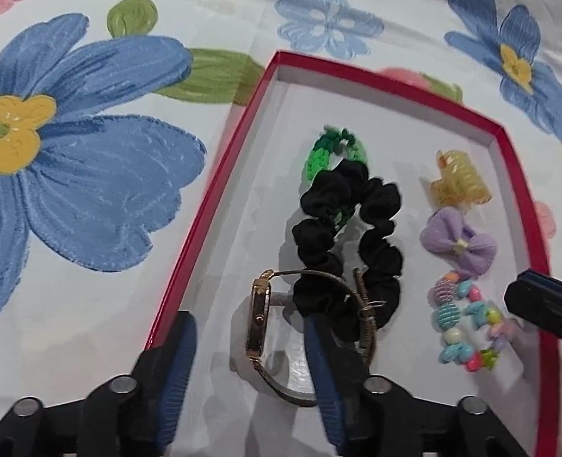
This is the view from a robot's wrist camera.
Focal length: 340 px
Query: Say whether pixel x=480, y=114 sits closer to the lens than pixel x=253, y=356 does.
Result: no
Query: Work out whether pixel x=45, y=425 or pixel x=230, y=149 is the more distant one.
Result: Checking pixel x=45, y=425 against pixel x=230, y=149, the farther from the camera turns out to be pixel x=230, y=149.
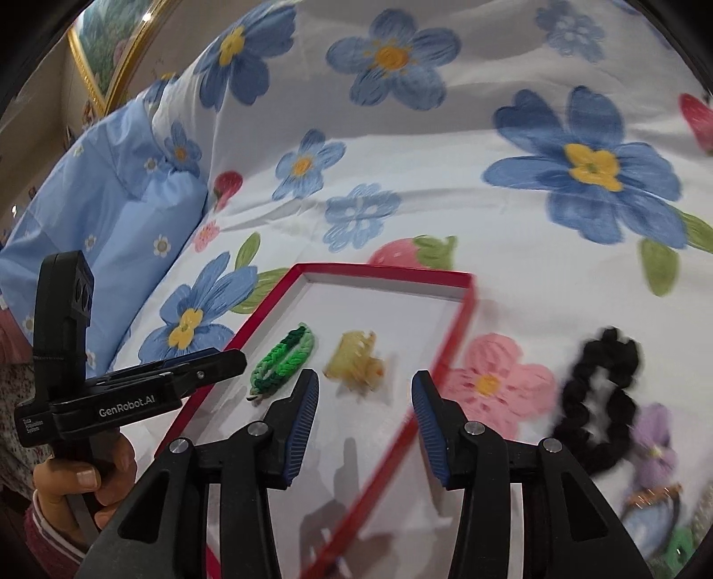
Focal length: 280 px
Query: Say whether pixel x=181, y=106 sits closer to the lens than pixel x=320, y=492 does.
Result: no
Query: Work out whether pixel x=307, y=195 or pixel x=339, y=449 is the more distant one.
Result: Checking pixel x=307, y=195 against pixel x=339, y=449, the farther from the camera turns out to be pixel x=307, y=195.
